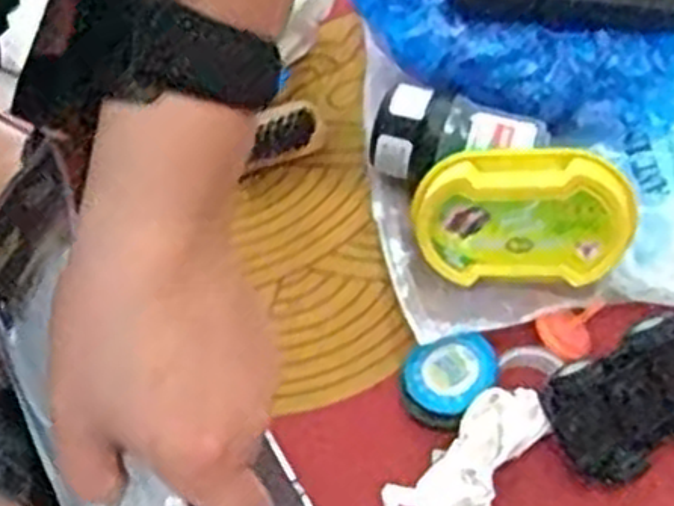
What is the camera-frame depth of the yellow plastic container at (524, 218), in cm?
54.9
